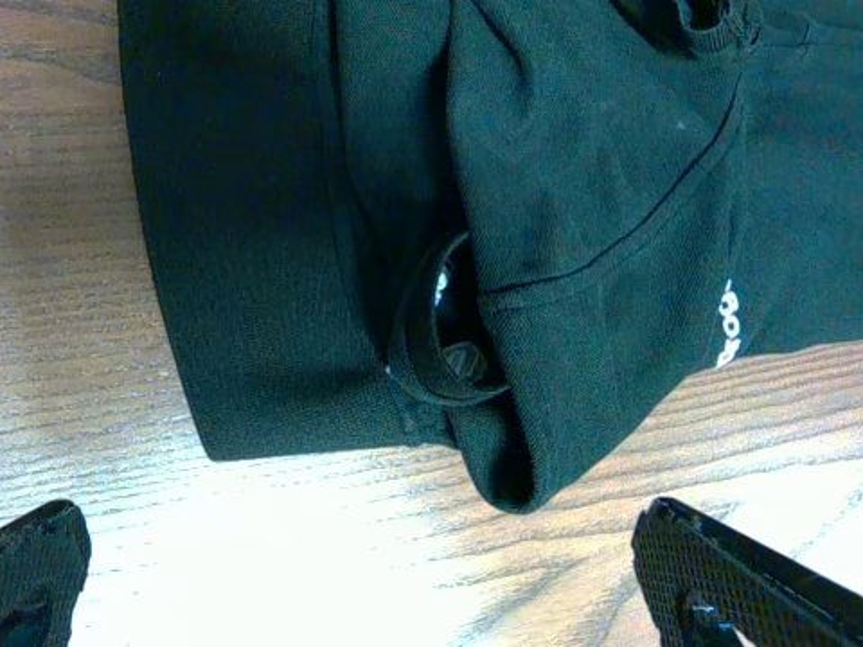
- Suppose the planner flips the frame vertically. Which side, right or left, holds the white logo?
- right
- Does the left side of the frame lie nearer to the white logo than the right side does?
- no
